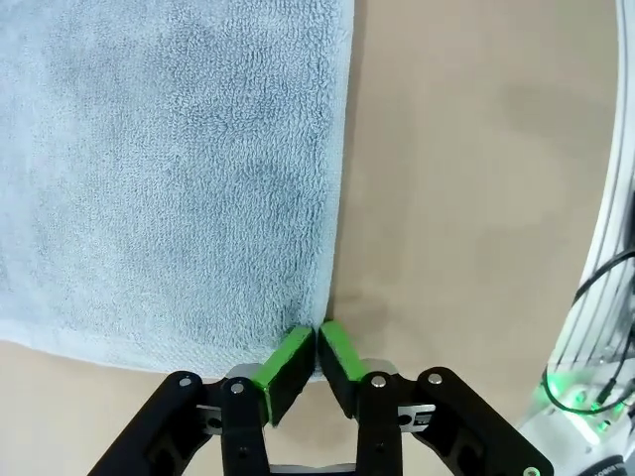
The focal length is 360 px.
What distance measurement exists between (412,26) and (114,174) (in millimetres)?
127

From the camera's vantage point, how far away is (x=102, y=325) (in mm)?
150

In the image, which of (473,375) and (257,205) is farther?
(473,375)

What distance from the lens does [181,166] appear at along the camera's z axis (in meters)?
0.127

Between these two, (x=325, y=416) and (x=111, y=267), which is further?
(x=325, y=416)

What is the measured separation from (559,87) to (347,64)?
9.3cm

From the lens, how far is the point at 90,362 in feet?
0.518

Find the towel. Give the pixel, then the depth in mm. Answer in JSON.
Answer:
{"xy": [169, 169], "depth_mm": 127}

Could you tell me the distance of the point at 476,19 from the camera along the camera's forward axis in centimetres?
11.0

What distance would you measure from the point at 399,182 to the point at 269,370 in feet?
0.270

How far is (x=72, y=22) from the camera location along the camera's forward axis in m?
0.103

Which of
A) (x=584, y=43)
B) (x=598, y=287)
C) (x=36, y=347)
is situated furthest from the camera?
(x=598, y=287)

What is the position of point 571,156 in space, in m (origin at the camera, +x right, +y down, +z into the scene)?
(0.115, -0.040, 0.129)

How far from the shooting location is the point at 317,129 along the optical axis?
0.124 metres

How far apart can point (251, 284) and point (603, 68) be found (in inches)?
7.55

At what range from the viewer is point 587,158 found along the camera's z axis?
0.129m

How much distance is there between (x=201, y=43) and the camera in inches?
4.40

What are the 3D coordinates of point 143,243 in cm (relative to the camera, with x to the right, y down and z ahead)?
(-7.0, -0.1, 13.7)
